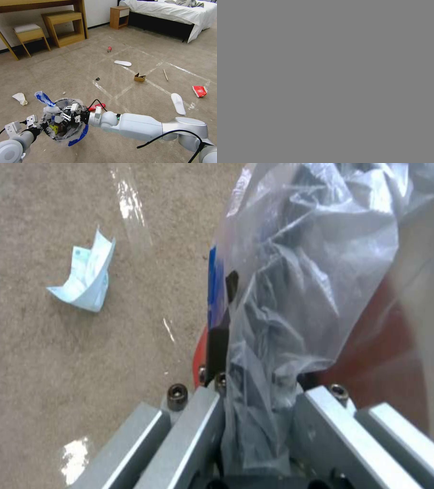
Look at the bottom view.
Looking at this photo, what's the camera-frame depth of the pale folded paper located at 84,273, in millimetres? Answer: 394
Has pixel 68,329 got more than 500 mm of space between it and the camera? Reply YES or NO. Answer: NO
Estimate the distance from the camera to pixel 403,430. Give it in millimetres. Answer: 72
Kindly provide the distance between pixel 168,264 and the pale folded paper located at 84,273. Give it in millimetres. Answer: 147
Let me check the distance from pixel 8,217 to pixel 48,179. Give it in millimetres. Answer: 84
